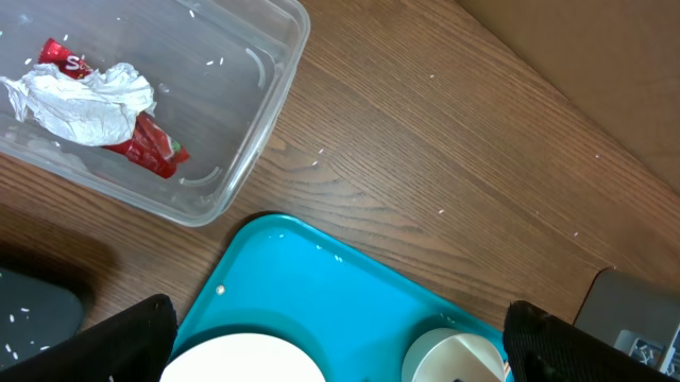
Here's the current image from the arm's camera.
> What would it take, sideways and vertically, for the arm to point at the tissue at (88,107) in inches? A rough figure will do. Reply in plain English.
8 inches to the left and 1 inch up to line up with the tissue at (88,107).
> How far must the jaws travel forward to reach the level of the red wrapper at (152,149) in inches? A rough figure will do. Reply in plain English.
The red wrapper at (152,149) is 8 inches ahead.
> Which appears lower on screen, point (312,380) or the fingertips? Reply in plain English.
Point (312,380) is lower in the photo.
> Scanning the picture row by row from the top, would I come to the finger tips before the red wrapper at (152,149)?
No.
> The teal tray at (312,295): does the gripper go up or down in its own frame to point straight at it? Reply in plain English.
For pointing at the teal tray at (312,295), the required vertical shift in the gripper's frame is down.
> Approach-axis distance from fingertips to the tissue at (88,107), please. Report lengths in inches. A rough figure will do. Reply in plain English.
8 inches or so.
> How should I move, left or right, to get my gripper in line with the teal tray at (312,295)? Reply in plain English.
Left, I think.
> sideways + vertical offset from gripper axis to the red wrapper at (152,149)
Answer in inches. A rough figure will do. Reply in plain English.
The sideways and vertical offset from the gripper's axis to the red wrapper at (152,149) is 6 inches to the left and 1 inch down.
